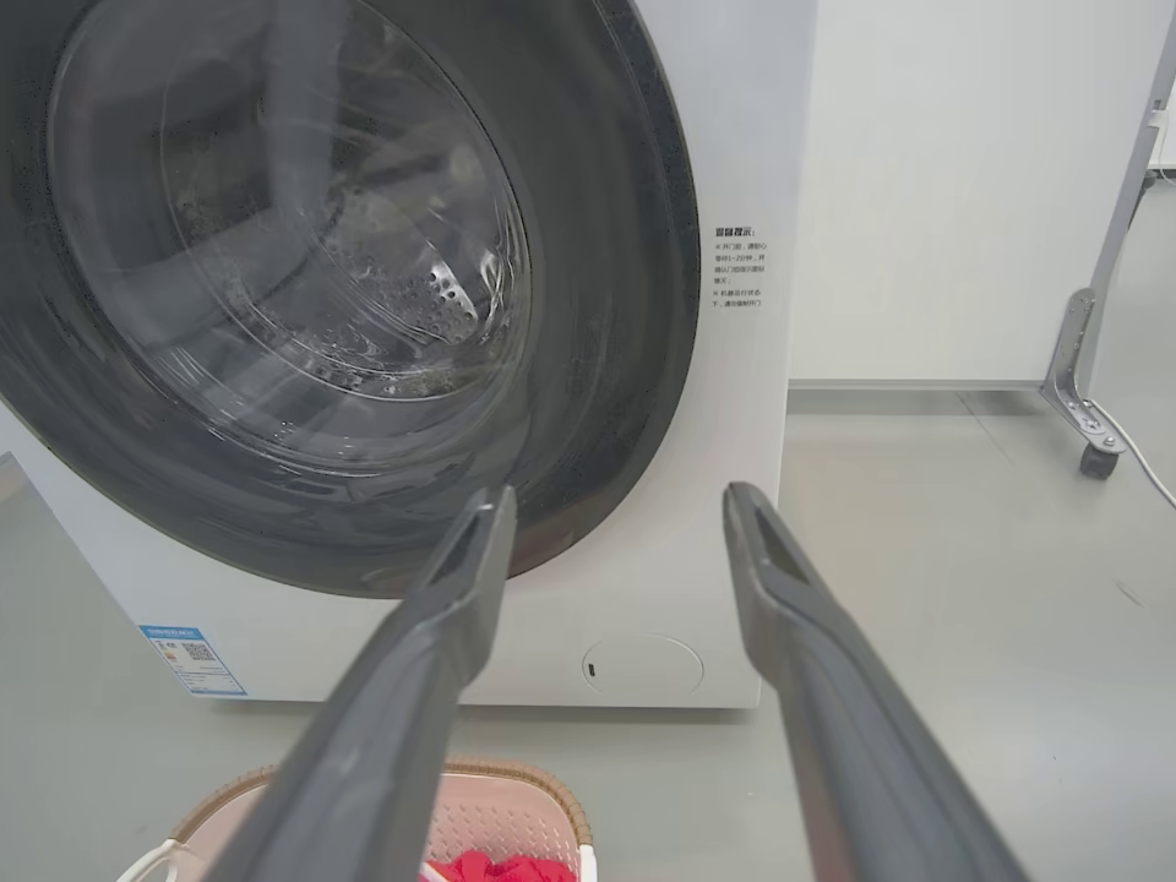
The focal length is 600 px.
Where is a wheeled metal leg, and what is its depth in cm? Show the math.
Pixel: (1057, 390)
Edges: (1063, 322), (1095, 477)
Size in the image = sqrt((1095 - 1063)^2 + (477 - 322)^2) = 158 px
True size ≈ 26.7 cm
Depth = focal length * true size / size in the image = 600 * 26.7 / 158 = 101.4 cm
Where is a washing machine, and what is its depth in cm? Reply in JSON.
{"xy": [349, 249], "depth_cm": 41.2}
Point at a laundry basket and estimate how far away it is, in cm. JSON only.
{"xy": [507, 812], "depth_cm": 45.6}
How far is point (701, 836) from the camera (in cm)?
54.2
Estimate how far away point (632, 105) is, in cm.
30.2
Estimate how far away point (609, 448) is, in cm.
41.3
